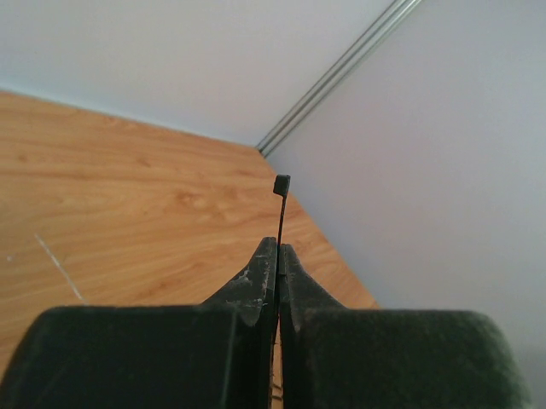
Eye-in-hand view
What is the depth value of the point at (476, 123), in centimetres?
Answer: Depth: 67.2 cm.
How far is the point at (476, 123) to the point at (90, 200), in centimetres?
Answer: Somewhere around 70.3 cm.
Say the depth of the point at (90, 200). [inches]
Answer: Somewhere near 13.2 in.
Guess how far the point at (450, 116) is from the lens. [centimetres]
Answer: 69.3 cm.
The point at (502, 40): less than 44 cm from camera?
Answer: no
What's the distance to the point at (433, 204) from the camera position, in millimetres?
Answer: 714 mm or so.
